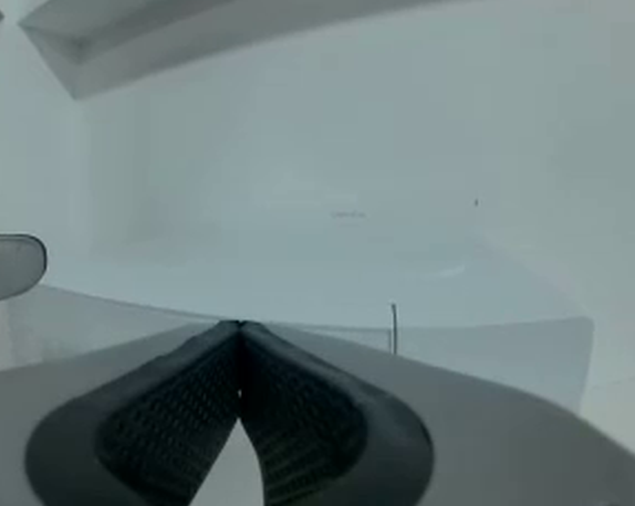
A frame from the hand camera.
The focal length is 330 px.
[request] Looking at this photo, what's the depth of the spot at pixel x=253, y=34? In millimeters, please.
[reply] Approximately 458 millimeters.
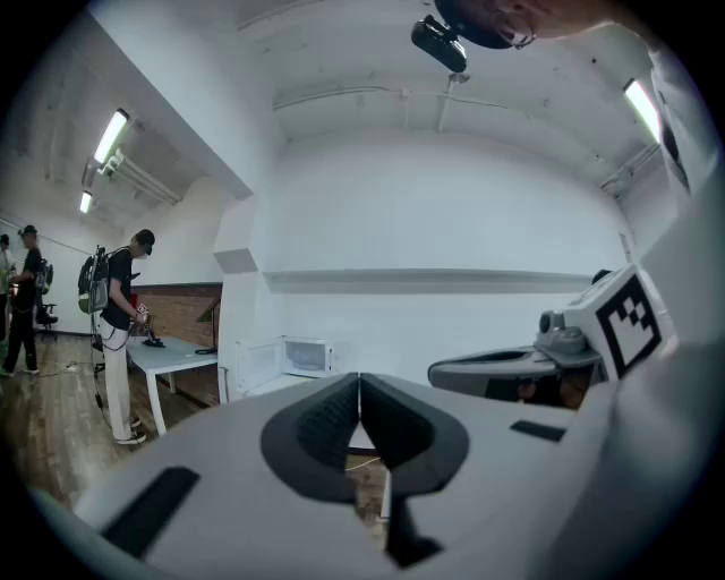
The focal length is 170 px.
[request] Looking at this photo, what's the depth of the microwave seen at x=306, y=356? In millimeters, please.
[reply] Approximately 1103 millimeters.
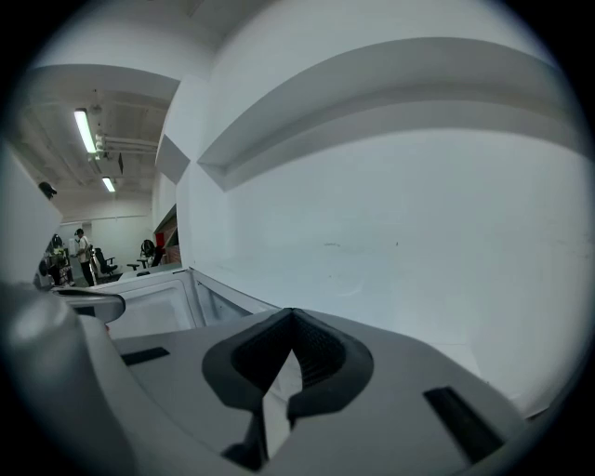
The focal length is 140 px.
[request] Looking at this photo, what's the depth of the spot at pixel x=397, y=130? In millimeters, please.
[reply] Approximately 264 millimeters.
